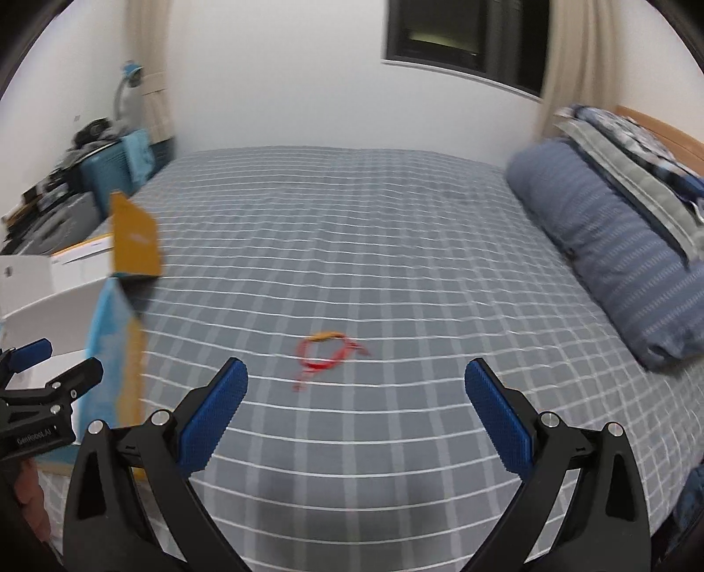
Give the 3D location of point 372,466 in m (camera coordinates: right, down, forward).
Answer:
(0.014, 0.179, 0.227)

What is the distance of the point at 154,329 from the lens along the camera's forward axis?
12.87 inches

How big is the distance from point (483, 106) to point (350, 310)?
40.55 inches

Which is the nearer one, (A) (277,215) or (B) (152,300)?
(B) (152,300)

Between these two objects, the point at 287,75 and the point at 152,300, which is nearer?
the point at 152,300

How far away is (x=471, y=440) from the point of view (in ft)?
0.81

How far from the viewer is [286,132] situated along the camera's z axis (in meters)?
0.96

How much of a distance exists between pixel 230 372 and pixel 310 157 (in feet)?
3.19

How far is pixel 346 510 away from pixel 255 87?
126.3 centimetres

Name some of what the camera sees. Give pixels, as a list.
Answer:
- red bracelet [328, 354]

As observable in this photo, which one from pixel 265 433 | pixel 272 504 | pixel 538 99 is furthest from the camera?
pixel 538 99

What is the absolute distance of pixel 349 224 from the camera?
0.62 metres

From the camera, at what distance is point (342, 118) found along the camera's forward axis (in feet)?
3.02

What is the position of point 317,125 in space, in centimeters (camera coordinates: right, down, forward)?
(-16.6, -64.8, 93.8)

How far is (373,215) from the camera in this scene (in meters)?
0.66

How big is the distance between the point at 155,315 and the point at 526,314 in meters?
0.63

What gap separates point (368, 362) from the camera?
33.0 cm

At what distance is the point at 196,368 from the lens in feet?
0.96
